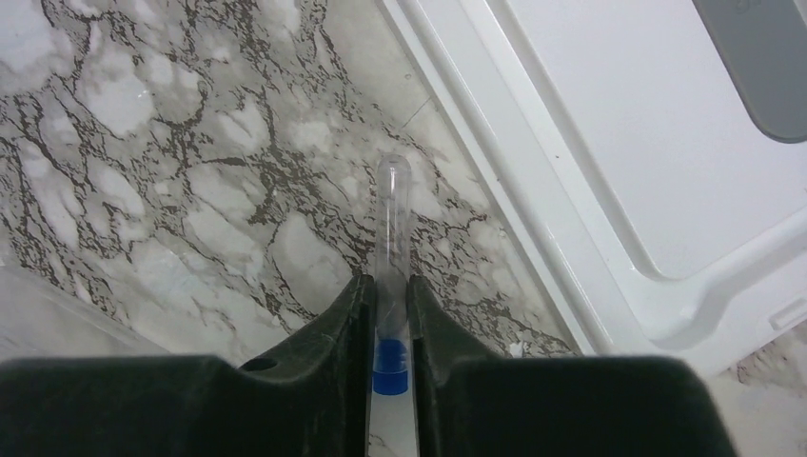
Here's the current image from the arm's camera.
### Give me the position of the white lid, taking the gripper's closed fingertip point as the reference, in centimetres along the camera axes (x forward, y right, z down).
(-0.5, 9.1, -3.3)

